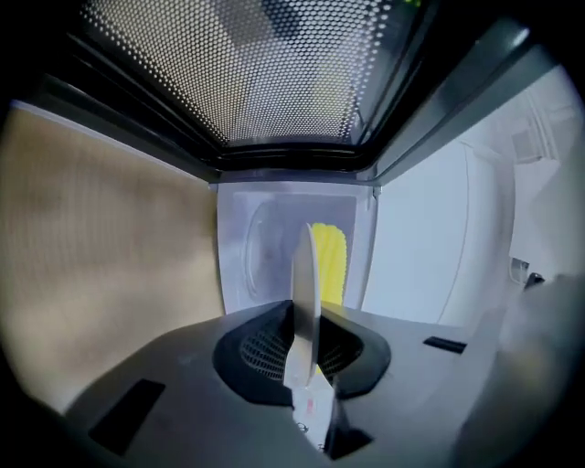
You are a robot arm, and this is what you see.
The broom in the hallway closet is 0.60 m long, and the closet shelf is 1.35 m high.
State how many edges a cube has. Twelve edges
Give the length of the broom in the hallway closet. 0.60 m
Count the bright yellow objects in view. One
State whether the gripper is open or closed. The gripper is closed on a thin white object.
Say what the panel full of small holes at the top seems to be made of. It seems to be made of metal.
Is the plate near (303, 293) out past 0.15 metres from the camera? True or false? False
